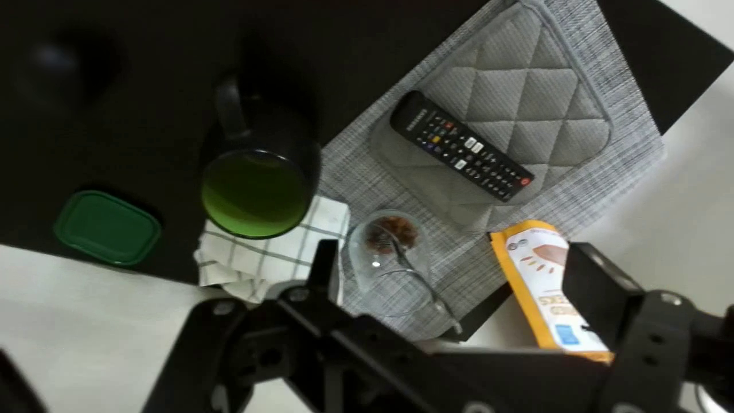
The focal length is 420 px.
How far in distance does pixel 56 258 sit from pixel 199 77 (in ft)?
0.95

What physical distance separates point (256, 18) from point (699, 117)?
0.47 metres

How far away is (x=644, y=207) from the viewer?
526 mm

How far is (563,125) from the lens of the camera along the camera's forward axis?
432 mm

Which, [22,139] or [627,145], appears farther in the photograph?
[627,145]

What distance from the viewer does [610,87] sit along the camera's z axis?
0.42 metres

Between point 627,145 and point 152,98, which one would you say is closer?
point 152,98

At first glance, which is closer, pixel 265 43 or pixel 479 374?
pixel 479 374

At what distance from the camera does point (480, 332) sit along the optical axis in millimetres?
656

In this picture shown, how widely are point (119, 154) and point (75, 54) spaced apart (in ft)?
0.35

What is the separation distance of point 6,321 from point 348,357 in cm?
48.5

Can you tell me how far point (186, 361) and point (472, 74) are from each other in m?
0.37

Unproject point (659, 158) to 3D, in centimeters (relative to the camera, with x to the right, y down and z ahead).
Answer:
(33.0, -5.7, 47.9)

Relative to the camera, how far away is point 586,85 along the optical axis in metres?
0.41

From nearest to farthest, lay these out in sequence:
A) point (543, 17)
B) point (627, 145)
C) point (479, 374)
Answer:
point (479, 374) → point (543, 17) → point (627, 145)

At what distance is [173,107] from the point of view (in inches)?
15.39

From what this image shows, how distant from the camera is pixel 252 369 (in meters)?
0.11

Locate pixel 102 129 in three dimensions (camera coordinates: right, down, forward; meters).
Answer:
(-0.251, -0.074, 0.397)

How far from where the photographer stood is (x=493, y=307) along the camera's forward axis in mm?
624

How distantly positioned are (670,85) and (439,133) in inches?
9.63

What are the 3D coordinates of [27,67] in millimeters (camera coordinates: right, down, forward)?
(-257, -106, 317)

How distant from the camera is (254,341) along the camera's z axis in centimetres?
10.9

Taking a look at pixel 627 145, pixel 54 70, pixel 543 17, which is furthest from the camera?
pixel 627 145
